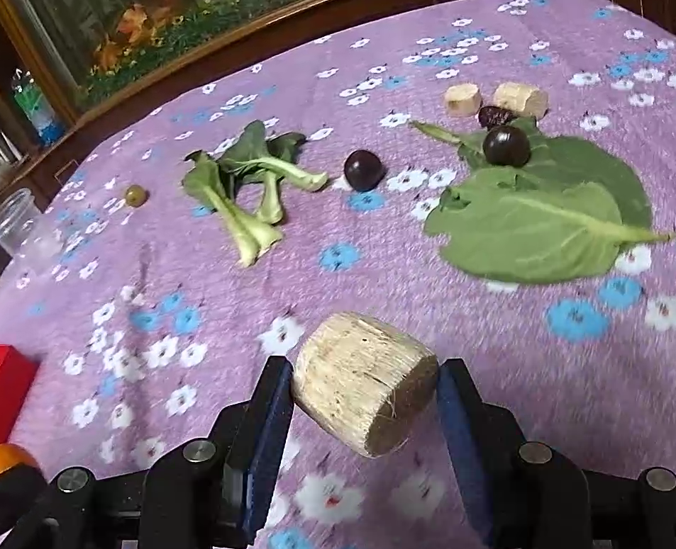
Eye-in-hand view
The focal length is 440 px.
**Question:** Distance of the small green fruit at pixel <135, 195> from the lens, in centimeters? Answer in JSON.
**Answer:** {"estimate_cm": 42.1}

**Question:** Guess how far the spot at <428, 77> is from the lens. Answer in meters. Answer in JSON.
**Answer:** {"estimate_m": 0.380}

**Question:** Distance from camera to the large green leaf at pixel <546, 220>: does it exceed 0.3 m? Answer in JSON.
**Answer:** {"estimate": false}

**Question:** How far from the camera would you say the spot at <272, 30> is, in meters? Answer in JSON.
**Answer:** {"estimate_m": 1.119}

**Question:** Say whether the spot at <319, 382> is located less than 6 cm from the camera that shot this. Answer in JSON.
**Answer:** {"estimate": false}

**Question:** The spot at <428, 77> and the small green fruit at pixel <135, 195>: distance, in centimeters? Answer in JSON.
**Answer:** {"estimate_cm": 32.2}

